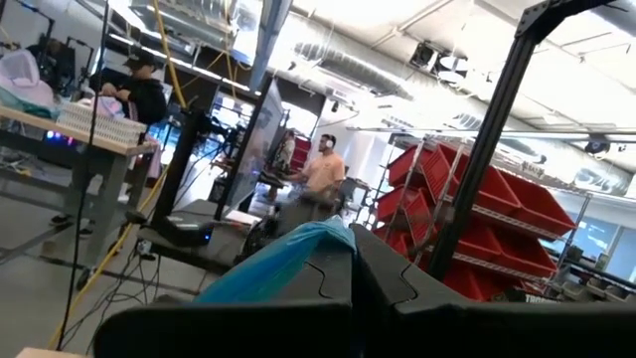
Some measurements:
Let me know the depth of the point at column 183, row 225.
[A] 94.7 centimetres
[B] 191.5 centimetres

[A] 94.7 centimetres

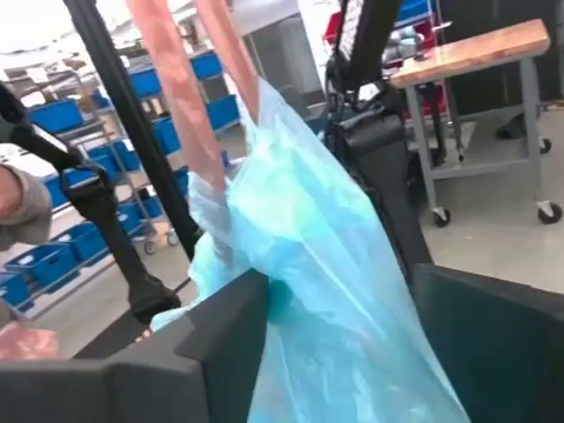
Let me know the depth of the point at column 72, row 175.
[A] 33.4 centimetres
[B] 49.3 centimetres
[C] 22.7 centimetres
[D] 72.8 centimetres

[D] 72.8 centimetres

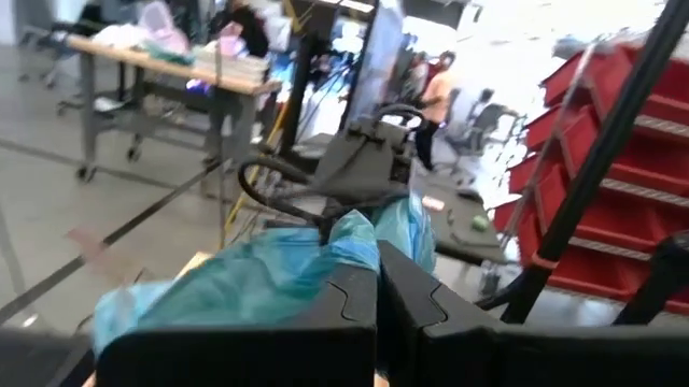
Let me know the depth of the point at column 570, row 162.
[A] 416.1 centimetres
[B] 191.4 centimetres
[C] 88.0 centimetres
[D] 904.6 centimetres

[B] 191.4 centimetres

